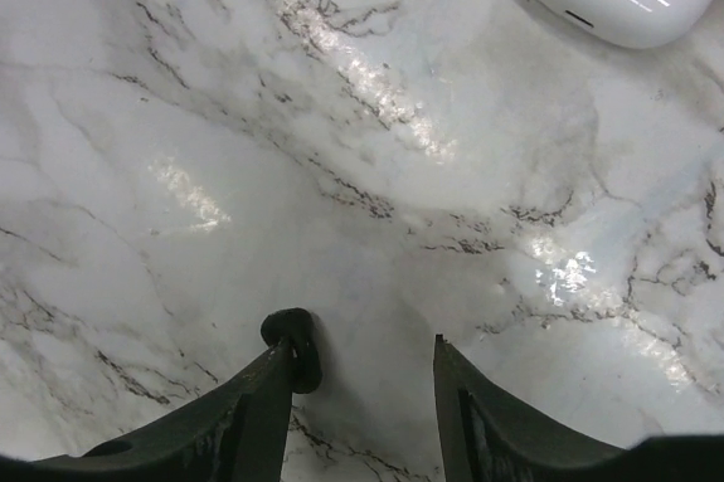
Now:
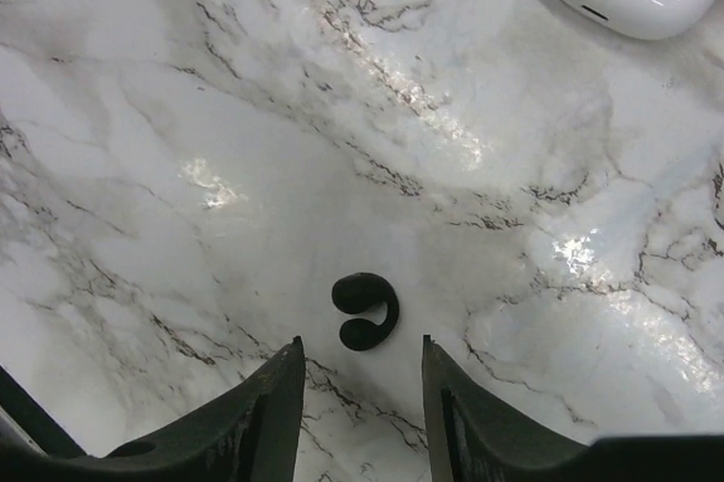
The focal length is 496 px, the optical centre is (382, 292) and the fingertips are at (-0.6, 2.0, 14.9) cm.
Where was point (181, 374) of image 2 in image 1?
[132, 415]
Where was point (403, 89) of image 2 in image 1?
[371, 101]
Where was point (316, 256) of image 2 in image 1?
[278, 284]
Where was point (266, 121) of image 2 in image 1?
[219, 136]
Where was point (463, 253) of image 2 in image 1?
[440, 279]
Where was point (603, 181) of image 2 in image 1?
[589, 201]
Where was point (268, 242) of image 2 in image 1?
[225, 269]
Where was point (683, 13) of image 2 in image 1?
[674, 20]
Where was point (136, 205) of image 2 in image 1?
[75, 230]
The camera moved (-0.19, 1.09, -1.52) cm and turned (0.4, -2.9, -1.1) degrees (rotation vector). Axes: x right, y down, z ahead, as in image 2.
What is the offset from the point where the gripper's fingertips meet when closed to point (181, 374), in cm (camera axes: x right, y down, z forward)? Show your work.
Match in image 1: (132, 415)
Lens distortion: small
With the camera's turn undone = (132, 415) rotated by (-0.4, 2.9, 1.1) degrees = (160, 411)
Shift in y = 411 − 374 = 37 px
Pixels from centre = 411 − 292 = 119 px
Depth = (focal length × move down − pixels from centre × move ahead) / shift = (496 × 1.09 − 119 × (-1.52)) / 37 = (540.64 − (-180.88)) / 37 = 721.52 / 37 = 19.5 cm
Right of the camera = (x − centre x) × depth / focal length = (181 − 382) × 19.5 / 496 = -7.9 cm
Down from the camera = (y − centre y) × depth / focal length = (374 − 292) × 19.5 / 496 = 3.2 cm
From the fingertips = (right, down, depth) − fingertips = (-7.9, 3.2, 19.5) − (-0.6, 2.0, 14.9) = (-7.3, 1.2, 4.6) cm
Would closing now pinch that exact spot? no
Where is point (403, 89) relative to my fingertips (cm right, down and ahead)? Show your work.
Match in image 1: (371, 101)
Lens distortion: small
With the camera's turn undone = (371, 101) rotated by (-0.4, 2.9, 1.1) degrees = (400, 105)
Shift in y = 105 − 89 = 16 px
Pixels from centre = 105 − 292 = -187 px
Depth = (focal length × move down − pixels from centre × move ahead) / shift = (496 × 1.09 − (-187) × (-1.52)) / 16 = (540.64 − 284.24) / 16 = 256.4 / 16 = 16.0 cm
Right of the camera = (x − centre x) × depth / focal length = (403 − 382) × 16.0 / 496 = 0.7 cm
Down from the camera = (y − centre y) × depth / focal length = (89 − 292) × 16.0 / 496 = -6.5 cm
From the fingertips = (right, down, depth) − fingertips = (0.7, -6.5, 16.0) − (-0.6, 2.0, 14.9) = (1.3, -8.5, 1.1) cm
Would closing now pinch that exact spot? no
